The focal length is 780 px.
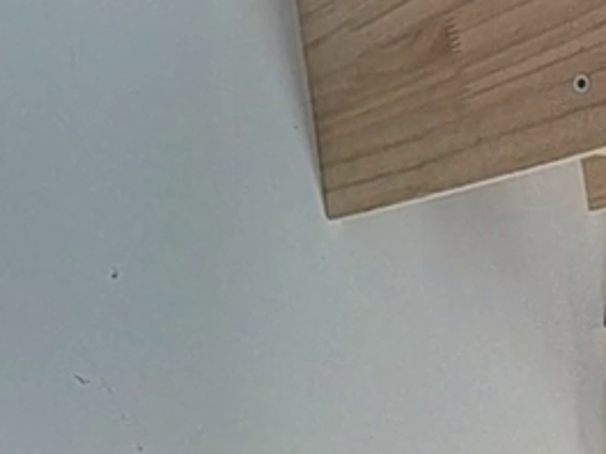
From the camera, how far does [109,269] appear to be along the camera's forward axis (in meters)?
0.43

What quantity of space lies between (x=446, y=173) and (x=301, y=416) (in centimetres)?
17.9

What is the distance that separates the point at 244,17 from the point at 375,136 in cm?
12.2

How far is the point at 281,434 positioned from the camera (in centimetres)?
49.0

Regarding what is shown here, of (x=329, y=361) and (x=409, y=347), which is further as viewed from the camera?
(x=409, y=347)

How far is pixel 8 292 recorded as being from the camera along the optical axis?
0.39 metres

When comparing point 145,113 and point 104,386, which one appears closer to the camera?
point 104,386

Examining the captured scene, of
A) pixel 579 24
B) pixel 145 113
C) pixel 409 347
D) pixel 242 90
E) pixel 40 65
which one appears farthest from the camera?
pixel 409 347

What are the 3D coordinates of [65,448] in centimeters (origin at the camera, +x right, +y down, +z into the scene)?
(-12.2, 12.1, 39.4)

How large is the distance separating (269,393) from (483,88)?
22.5 centimetres

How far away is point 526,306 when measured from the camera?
69.0 centimetres

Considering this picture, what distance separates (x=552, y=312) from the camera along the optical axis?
719 mm

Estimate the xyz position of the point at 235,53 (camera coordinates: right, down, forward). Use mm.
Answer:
(-44, -115, 512)

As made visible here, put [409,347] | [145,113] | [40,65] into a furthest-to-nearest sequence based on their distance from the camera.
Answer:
[409,347], [145,113], [40,65]

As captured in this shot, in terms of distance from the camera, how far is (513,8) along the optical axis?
1.381ft

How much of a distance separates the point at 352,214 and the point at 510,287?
8.74 inches

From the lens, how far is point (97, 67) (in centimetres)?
44.1

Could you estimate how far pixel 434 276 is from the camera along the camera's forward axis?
2.007 feet

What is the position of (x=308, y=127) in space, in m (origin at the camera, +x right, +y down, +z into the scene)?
(0.004, -0.069, 0.546)

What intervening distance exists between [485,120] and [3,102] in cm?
27.2

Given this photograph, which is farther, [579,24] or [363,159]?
[363,159]

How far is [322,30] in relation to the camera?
0.54 meters

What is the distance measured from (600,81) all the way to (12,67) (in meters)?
0.32
